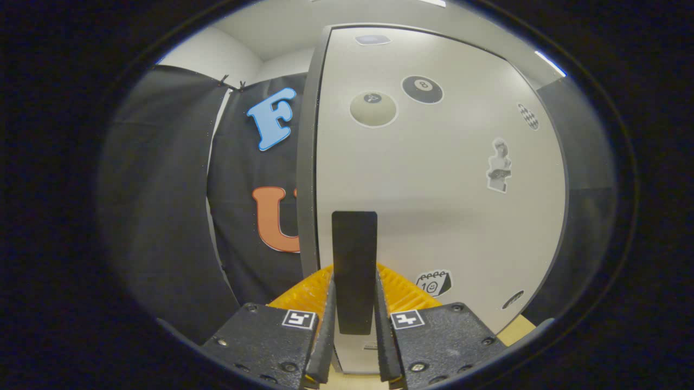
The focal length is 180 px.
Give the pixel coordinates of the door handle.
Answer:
[354, 260]

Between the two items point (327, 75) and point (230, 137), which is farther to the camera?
point (230, 137)

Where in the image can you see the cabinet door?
(444, 216)

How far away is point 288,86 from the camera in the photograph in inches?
29.85

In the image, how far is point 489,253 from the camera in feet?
0.491

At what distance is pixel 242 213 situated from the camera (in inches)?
29.86

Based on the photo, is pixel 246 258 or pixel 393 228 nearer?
pixel 393 228

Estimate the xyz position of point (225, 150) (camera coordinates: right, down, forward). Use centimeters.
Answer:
(-70.8, -30.2, 75.2)

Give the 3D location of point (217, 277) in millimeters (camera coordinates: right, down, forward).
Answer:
(-774, 525, 658)

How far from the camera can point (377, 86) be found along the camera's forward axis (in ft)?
0.521

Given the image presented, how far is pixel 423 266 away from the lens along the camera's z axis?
15.4 cm

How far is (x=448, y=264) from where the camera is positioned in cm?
15.3

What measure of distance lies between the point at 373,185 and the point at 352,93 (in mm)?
119

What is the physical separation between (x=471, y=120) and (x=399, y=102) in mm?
91

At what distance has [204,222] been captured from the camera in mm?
663

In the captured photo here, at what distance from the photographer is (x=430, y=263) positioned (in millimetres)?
154

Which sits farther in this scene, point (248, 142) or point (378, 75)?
point (248, 142)

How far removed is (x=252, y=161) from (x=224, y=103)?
21.81 inches

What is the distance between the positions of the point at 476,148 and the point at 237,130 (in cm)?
107.0
